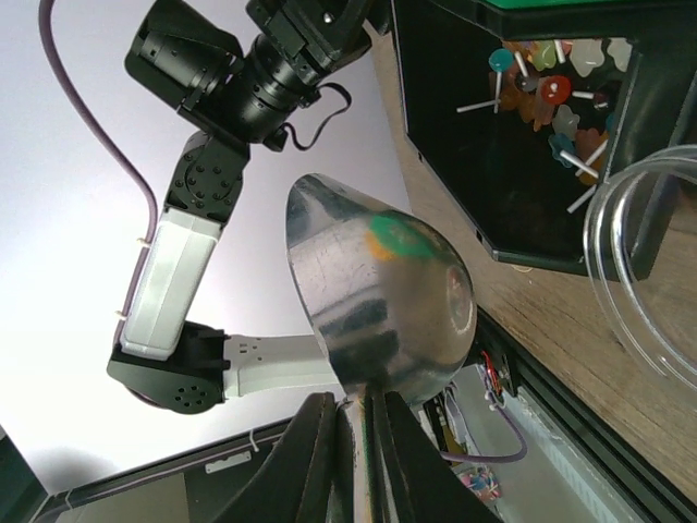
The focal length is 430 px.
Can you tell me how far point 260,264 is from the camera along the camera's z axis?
0.82m

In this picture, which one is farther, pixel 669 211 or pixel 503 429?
pixel 503 429

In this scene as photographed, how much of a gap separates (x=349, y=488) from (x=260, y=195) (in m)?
0.74

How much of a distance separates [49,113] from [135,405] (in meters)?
0.58

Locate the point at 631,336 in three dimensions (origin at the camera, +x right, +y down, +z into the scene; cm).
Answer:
(11.2, 2.9, 16.5)

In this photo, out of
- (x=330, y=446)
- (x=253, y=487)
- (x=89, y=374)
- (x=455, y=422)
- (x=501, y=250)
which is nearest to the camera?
(x=253, y=487)

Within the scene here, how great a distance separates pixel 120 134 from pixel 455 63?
650 mm

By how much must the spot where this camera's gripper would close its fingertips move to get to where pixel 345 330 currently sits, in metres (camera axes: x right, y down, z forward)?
(-0.002, -0.019, 0.001)

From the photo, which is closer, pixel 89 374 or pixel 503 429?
pixel 503 429

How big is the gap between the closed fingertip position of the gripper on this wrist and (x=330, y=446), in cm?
1.6

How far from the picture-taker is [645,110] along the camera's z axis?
15.0cm

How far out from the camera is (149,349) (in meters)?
0.45

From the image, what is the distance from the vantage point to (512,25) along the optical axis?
0.14m

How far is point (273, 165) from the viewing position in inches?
30.24

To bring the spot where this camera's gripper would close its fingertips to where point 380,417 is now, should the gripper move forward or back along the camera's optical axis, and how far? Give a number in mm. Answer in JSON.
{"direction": "back", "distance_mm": 17}

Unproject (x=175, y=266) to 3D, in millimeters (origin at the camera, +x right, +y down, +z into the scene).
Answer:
(-164, 5, 407)

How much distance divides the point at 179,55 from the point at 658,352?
0.35 m

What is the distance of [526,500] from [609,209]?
60.8 centimetres

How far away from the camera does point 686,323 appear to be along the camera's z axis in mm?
211

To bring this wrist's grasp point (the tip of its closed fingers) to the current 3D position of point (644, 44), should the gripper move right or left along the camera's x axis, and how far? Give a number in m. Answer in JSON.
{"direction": "right", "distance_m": 0.092}

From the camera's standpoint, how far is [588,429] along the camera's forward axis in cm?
35.5

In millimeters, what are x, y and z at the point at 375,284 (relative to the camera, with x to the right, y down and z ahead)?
(7, 5, 98)

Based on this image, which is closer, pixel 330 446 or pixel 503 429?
pixel 330 446

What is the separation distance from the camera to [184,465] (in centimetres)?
93.5

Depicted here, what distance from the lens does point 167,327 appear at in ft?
1.44

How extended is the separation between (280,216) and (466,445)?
665mm

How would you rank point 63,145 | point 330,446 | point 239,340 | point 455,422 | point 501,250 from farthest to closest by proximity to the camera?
point 455,422, point 63,145, point 239,340, point 501,250, point 330,446
